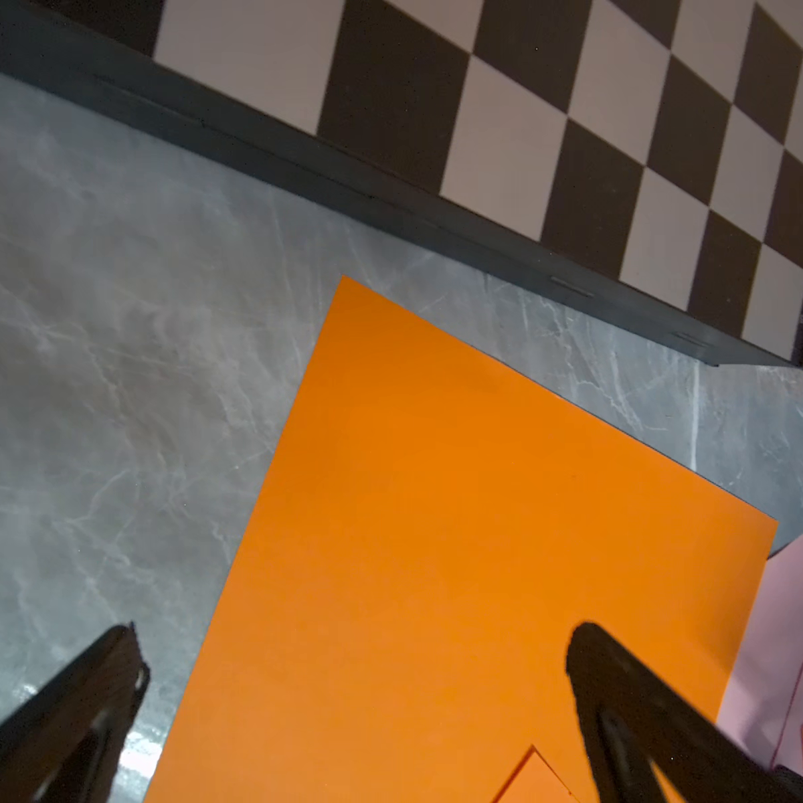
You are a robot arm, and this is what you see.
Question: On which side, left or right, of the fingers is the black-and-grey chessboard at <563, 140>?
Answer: right

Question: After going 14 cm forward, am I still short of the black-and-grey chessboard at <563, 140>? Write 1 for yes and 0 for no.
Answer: 0

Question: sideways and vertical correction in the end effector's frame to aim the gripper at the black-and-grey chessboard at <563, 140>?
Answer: right: 6.0 cm / up: 9.1 cm

